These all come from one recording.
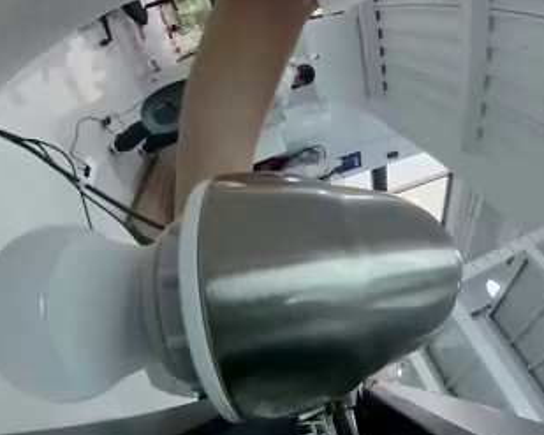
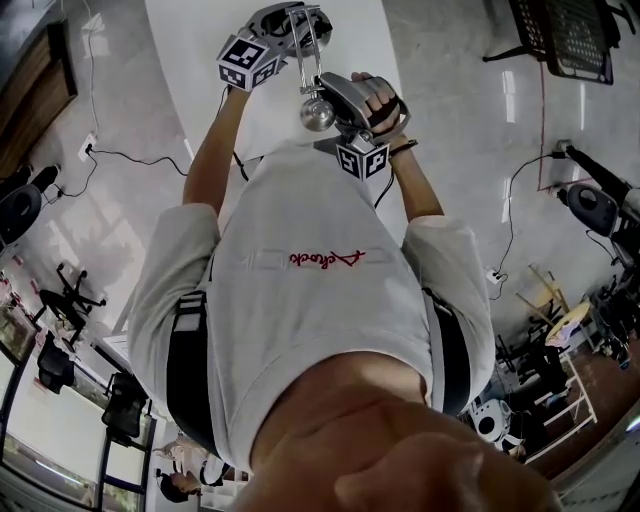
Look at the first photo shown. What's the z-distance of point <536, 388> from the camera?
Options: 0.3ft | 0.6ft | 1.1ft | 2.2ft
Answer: 2.2ft
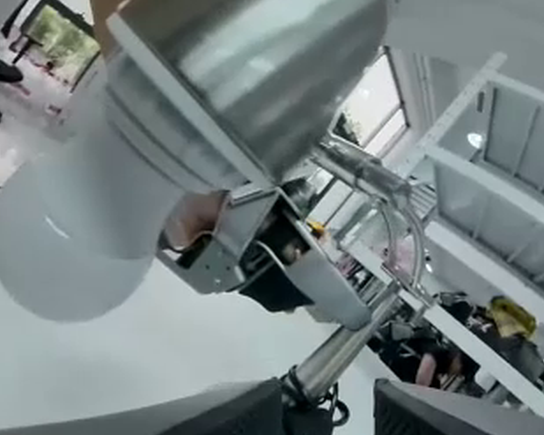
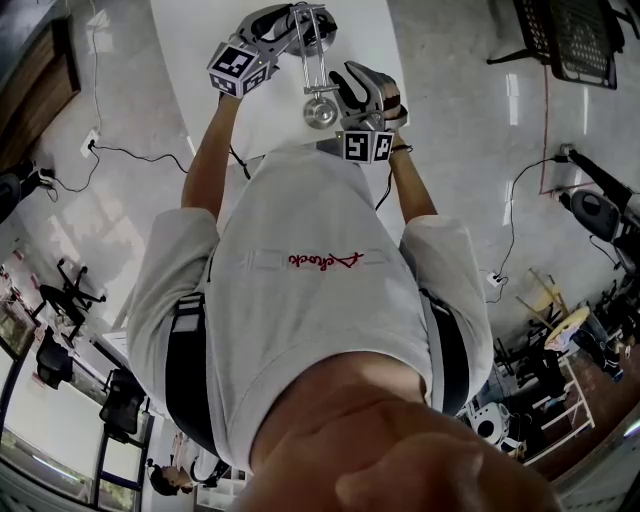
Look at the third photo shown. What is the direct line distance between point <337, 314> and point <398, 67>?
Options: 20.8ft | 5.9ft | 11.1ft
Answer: 20.8ft
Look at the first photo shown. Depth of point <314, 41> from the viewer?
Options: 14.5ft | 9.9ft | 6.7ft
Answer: 9.9ft
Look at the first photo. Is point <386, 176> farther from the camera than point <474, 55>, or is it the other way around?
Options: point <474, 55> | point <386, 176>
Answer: point <386, 176>
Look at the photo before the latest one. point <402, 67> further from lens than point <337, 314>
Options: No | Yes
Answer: Yes
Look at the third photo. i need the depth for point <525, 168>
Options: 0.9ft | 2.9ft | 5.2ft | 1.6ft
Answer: 2.9ft
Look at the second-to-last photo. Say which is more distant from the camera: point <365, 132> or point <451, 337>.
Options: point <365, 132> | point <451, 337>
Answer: point <365, 132>
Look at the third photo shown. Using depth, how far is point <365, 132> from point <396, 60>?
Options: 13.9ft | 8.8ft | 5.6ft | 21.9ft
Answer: 5.6ft
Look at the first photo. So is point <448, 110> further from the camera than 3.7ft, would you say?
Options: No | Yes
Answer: Yes
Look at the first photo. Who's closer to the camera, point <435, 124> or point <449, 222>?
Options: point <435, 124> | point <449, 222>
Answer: point <435, 124>
